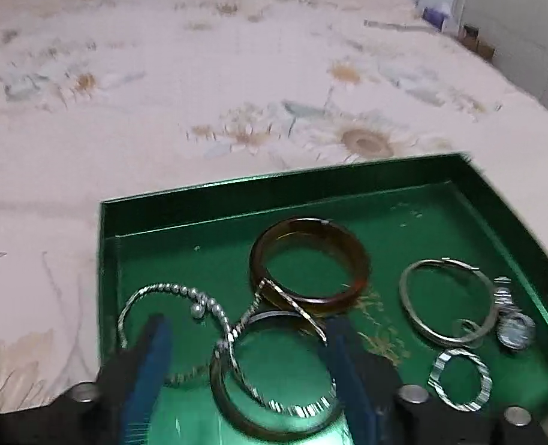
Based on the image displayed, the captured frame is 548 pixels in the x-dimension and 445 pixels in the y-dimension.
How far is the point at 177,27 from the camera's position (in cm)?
62.1

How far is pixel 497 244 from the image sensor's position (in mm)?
264

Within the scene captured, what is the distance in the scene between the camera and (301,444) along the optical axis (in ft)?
0.520

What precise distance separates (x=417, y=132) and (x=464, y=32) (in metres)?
1.364

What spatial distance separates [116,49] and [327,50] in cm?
34.8

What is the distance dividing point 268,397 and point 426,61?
0.651m

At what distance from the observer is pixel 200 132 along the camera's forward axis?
34.0 cm

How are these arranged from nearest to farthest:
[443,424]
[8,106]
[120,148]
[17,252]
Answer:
[443,424], [17,252], [120,148], [8,106]

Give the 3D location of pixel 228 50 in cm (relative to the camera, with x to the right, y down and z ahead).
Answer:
(-6.7, -26.8, 52.7)

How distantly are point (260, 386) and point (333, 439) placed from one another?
0.156 ft

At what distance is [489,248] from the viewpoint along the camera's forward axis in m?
0.262

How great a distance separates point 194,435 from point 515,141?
50.0 cm

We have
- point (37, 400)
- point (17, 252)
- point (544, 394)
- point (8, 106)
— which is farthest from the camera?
point (8, 106)

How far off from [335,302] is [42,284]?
184 millimetres

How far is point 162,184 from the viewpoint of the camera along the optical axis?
0.280 meters

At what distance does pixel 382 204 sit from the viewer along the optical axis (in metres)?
0.285

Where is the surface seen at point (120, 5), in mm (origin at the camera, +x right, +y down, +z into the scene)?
(-396, -580, 793)

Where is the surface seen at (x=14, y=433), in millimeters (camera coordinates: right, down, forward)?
(-58, 49, 59)

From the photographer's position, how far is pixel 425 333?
8.04 inches

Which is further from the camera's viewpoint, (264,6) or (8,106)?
(264,6)

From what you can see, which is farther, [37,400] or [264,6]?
[264,6]

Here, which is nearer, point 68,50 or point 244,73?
point 244,73

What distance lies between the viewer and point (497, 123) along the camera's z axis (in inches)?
17.80
